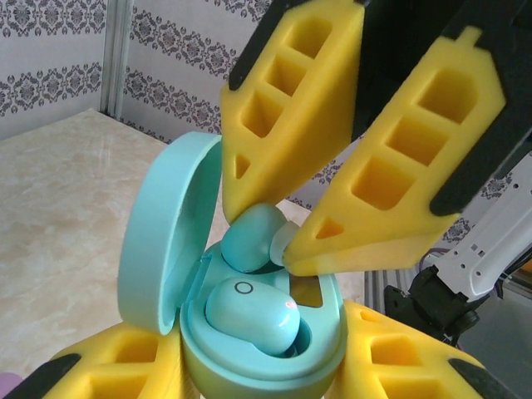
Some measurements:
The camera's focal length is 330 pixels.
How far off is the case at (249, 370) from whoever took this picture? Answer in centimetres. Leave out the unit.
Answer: 6.5
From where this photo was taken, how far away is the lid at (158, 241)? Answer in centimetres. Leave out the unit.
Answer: 6.4
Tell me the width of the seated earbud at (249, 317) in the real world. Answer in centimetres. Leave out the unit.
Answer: 1.4
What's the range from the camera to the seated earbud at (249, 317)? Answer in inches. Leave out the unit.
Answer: 2.8
